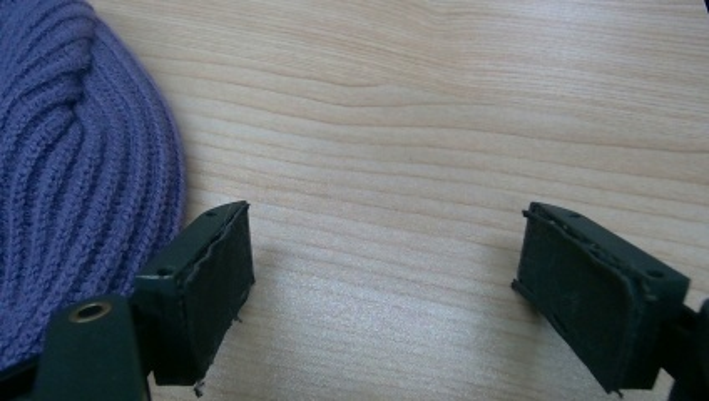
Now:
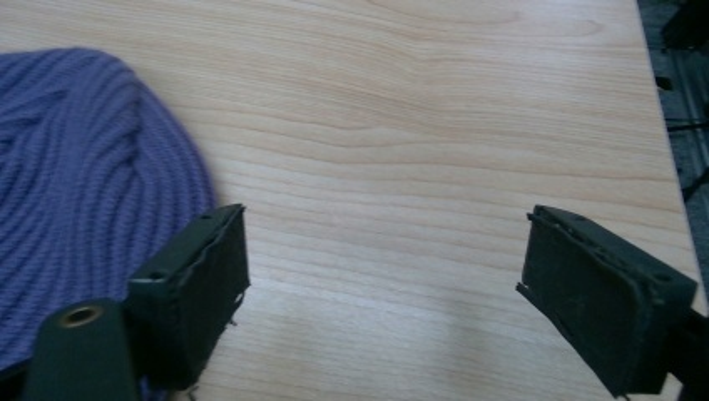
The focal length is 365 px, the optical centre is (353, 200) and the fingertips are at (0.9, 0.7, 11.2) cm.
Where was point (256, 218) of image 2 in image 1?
[234, 185]
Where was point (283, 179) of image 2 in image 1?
[269, 141]
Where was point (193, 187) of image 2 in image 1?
[152, 142]
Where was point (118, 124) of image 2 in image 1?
[59, 59]
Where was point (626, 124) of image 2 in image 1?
[686, 89]
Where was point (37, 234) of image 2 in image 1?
out of view
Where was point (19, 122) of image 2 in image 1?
out of view
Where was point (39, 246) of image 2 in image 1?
out of view
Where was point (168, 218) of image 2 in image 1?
[115, 174]
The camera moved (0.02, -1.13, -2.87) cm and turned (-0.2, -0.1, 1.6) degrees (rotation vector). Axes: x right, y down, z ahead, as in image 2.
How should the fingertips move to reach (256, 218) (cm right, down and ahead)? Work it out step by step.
In image 1: (234, 185)
Lens distortion: small
Corrected for the turn = (234, 185) rotated by (0.2, 0.1, -1.6) degrees = (234, 187)
Parallax in y = 187 - 218 = -31 px
Pixels from centre = 187 - 200 = -13 px
Depth = (focal length * move down - pixels from centre * move ahead) / parallax = (365 * (-1.13) - (-13) * (-2.87)) / (-31) = (-412.45 - 37.31) / (-31) = -449.76 / (-31) = 14.5 cm
Right of the camera = (x - centre x) * depth / focal length = (256 - 353) * 14.5 / 365 = -3.9 cm
Down from the camera = (y - centre y) * depth / focal length = (218 - 200) * 14.5 / 365 = 0.7 cm
Offset = (right, down, depth) - fingertips = (-3.9, 0.7, 14.5) - (0.9, 0.7, 11.2) = (-4.8, 0.0, 3.3) cm
Between the fingers? no
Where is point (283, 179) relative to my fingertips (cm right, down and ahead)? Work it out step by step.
In image 1: (269, 141)
Lens distortion: small
Corrected for the turn = (269, 141) rotated by (0.2, 0.1, -1.6) degrees = (268, 142)
Parallax in y = 142 - 179 = -37 px
Pixels from centre = 142 - 200 = -58 px
Depth = (focal length * move down - pixels from centre * move ahead) / parallax = (365 * (-1.13) - (-58) * (-2.87)) / (-37) = (-412.45 - 166.46) / (-37) = -578.91 / (-37) = 15.6 cm
Right of the camera = (x - centre x) * depth / focal length = (283 - 353) * 15.6 / 365 = -3.0 cm
Down from the camera = (y - centre y) * depth / focal length = (179 - 200) * 15.6 / 365 = -0.9 cm
Offset = (right, down, depth) - fingertips = (-3.0, -0.9, 15.6) - (0.9, 0.7, 11.2) = (-3.9, -1.6, 4.4) cm
Between the fingers? no
